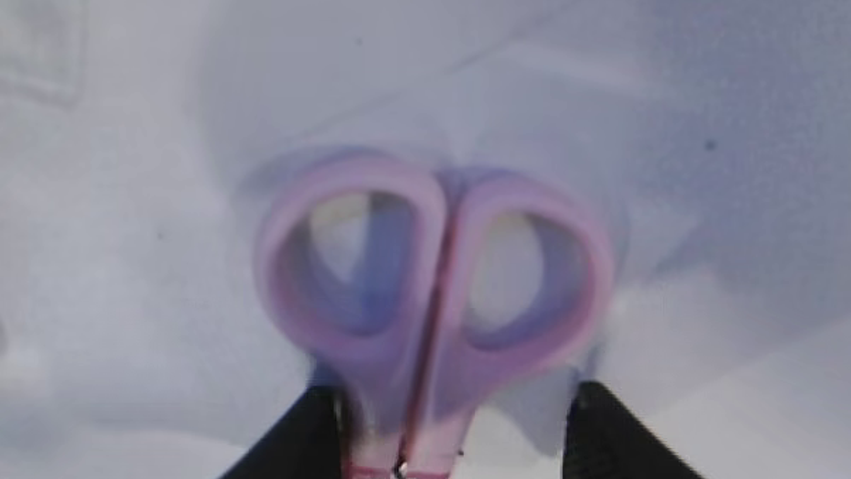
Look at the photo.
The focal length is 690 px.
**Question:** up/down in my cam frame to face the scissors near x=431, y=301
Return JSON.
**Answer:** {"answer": "up"}

